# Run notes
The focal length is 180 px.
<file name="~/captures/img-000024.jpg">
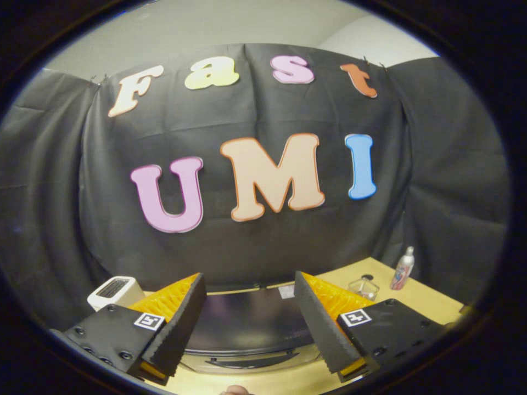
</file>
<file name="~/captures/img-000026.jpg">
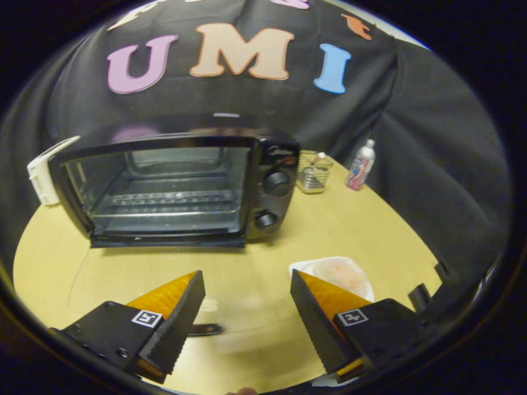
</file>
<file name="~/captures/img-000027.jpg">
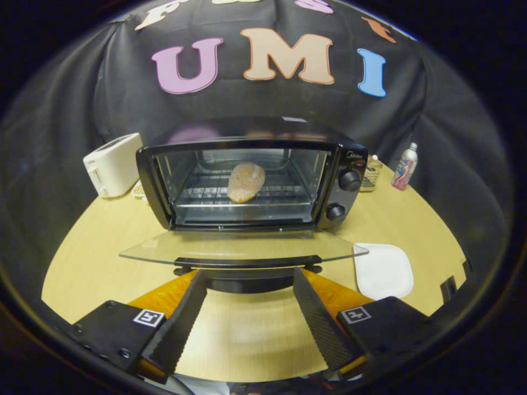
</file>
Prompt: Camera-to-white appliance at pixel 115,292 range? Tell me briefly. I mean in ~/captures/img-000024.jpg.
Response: Somewhere near 32.8 cm.

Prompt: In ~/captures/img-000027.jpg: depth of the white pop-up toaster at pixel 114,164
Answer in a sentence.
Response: It's about 34.8 cm away.

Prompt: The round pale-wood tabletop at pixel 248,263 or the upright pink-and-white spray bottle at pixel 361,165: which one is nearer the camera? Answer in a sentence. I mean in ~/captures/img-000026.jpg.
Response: The round pale-wood tabletop is in front.

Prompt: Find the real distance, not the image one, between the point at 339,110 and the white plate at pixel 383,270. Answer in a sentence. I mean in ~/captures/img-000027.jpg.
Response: The distance is about 68.6 cm.

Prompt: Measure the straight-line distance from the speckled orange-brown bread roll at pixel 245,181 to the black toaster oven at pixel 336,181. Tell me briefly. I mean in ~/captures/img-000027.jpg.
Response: About 13.5 cm.

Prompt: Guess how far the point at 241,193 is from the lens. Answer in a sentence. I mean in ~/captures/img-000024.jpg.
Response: It's about 61.0 cm away.

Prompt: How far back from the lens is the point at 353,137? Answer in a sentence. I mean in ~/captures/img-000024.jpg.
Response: I'd estimate 65.6 cm.

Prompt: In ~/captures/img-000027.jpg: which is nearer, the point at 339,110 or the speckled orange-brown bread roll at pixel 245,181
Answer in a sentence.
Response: It looks like the speckled orange-brown bread roll at pixel 245,181 is nearer.

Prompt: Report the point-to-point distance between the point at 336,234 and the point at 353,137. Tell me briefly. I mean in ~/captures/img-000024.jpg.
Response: Estimated: 47.5 cm.

